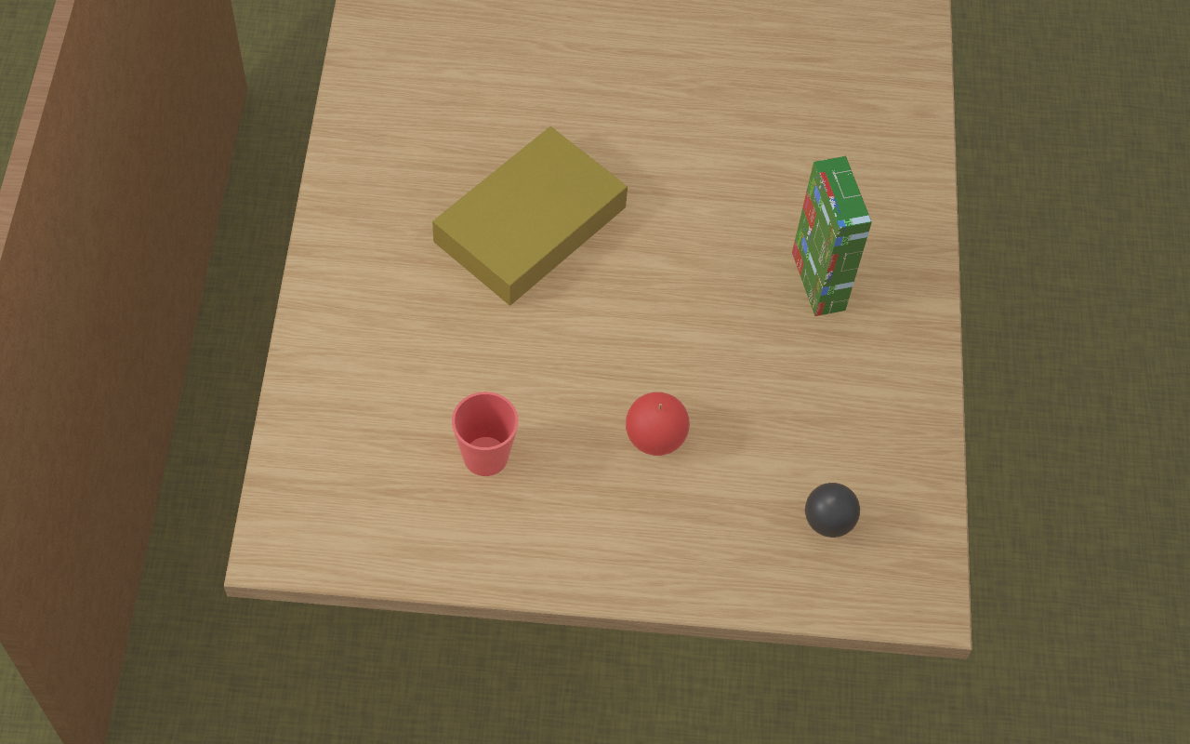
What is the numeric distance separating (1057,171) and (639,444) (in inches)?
52.33

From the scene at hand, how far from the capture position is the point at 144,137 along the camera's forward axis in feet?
7.784

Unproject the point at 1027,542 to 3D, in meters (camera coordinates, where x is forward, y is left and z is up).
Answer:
(2.640, -0.620, -0.244)

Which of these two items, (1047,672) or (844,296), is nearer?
(844,296)

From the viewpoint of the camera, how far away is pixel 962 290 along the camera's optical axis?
2.855m

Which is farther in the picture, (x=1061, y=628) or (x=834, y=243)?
(x=1061, y=628)

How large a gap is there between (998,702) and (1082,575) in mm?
239

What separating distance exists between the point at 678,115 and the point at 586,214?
0.212 meters

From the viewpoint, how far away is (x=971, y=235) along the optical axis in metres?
2.909

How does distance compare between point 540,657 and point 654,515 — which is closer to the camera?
point 654,515

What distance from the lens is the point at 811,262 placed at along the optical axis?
2030 millimetres

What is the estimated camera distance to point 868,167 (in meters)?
2.164

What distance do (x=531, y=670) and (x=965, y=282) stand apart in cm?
92.7

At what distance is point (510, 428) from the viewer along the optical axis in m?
1.911

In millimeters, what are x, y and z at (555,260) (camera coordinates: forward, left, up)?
(2062, 44, 124)

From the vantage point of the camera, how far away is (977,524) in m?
2.651

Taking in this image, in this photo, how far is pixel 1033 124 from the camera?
3028 mm

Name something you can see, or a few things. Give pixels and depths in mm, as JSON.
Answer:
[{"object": "cup", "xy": [484, 431], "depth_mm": 1949}, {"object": "ball", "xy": [832, 510], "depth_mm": 1875}]
